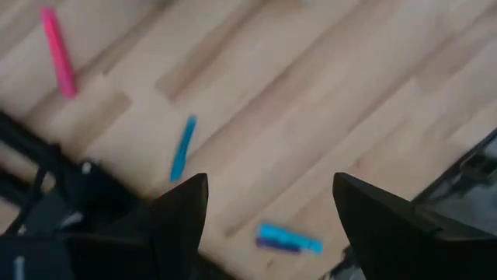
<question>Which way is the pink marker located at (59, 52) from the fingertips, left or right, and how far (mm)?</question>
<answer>Left 208 millimeters</answer>
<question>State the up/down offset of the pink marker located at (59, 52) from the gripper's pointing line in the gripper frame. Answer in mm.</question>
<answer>Up 56 millimeters</answer>
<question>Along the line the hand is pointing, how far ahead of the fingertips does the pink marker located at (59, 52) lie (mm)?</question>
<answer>176 millimeters</answer>
